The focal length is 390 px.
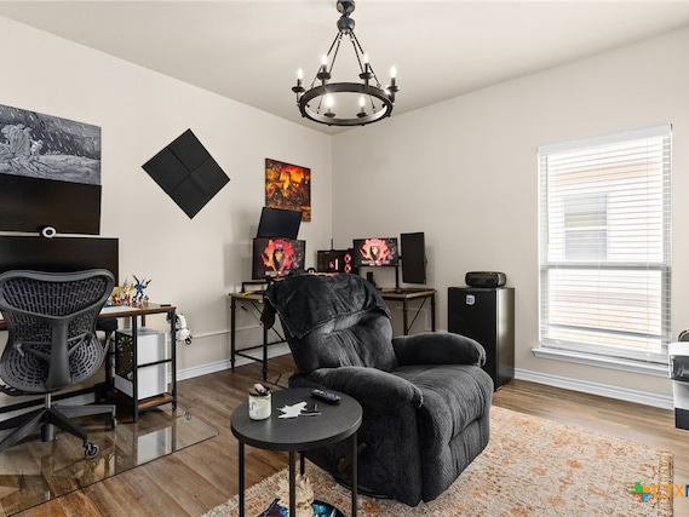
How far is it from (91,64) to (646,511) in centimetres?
454

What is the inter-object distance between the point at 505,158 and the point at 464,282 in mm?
1282

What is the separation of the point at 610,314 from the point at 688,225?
0.85 m

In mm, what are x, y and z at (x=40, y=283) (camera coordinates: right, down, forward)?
(-1615, 135, 2084)

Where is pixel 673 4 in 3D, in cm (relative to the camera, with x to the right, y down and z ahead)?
(218, -168, 257)

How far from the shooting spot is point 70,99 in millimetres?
3024

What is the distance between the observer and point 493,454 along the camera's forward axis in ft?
7.39

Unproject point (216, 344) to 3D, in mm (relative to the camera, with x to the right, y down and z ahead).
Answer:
(-1318, 884, 4022)

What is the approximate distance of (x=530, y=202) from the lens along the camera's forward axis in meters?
3.56

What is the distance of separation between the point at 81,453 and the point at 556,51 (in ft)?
14.5

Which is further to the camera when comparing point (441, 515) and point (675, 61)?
point (675, 61)

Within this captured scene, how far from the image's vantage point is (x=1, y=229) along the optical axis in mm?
2648

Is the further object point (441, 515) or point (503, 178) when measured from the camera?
point (503, 178)

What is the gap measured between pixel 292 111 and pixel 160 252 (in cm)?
213

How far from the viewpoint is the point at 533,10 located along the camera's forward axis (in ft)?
8.64

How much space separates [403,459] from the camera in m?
1.70

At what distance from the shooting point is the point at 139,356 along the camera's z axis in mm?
2847

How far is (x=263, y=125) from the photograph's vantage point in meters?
4.44

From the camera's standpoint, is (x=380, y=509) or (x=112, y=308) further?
(x=112, y=308)

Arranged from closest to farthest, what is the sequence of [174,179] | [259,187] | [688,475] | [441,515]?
[441,515] → [688,475] → [174,179] → [259,187]

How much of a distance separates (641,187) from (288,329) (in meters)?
2.94

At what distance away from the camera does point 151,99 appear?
3.50m

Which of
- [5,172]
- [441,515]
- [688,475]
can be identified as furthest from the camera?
[5,172]
